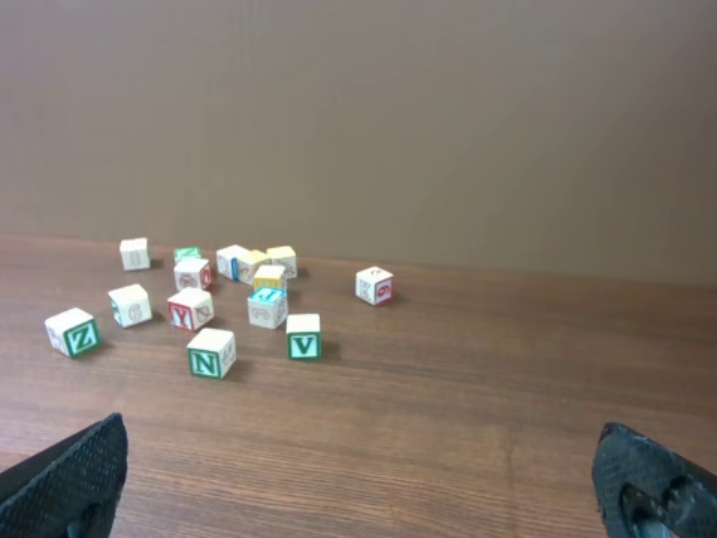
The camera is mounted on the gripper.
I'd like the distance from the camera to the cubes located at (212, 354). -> 16.0 inches
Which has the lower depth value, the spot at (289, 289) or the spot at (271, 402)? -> the spot at (271, 402)
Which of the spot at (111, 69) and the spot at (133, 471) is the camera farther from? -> the spot at (111, 69)
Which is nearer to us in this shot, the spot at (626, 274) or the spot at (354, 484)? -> the spot at (354, 484)
